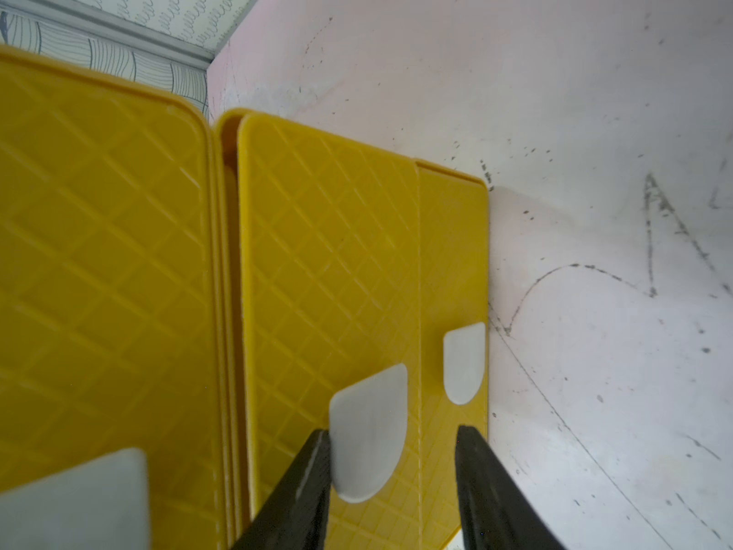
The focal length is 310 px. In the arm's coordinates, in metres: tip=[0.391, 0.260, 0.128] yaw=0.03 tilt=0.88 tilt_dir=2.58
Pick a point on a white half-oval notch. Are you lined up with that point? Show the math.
White half-oval notch: pixel (369, 428)
Going straight down, the gripper lands at: (535, 364)
Error right in the picture ≈ -0.014 m
Error up in the picture ≈ -0.002 m
Picture right, in the arm's axes = (cos(yaw), sin(yaw)) = (cos(0.03), sin(0.03)) = (1.000, 0.030)
Picture up, in the arm's axes = (-sin(yaw), cos(yaw)) = (-0.030, 1.000)
Move = error right * picture right + error up * picture up = -0.014 * (1.000, 0.030) + (-0.002) * (-0.030, 1.000) = (-0.014, -0.002) m
Target = tip + move = (0.391, 0.260) + (-0.014, -0.002) = (0.377, 0.258) m
Distance to move = sqrt((-0.014)^2 + (-0.002)^2) = 0.014 m
Lined up (within 0.02 m)? 0.014 < 0.02, so yes
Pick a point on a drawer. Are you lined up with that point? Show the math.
Drawer: pixel (326, 261)
Going straight down, the gripper lands at: (535, 364)
Error right in the picture ≈ -0.019 m
Error up in the picture ≈ 0.053 m
Picture right, in the arm's axes = (cos(yaw), sin(yaw)) = (cos(0.03), sin(0.03)) = (1.000, 0.030)
Picture up, in the arm's axes = (-sin(yaw), cos(yaw)) = (-0.030, 1.000)
Move = error right * picture right + error up * picture up = -0.019 * (1.000, 0.030) + 0.053 * (-0.030, 1.000) = (-0.021, 0.052) m
Target = tip + move = (0.391, 0.260) + (-0.021, 0.052) = (0.370, 0.312) m
Distance to move = sqrt((-0.021)^2 + 0.052^2) = 0.056 m
Lined up (within 0.02 m)? 0.056 >= 0.02, so no
